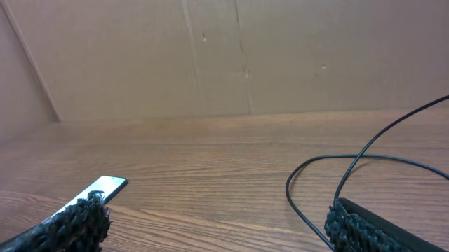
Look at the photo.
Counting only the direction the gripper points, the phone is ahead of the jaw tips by twenty-nine centimetres.
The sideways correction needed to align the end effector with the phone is twenty-three centimetres to the left.
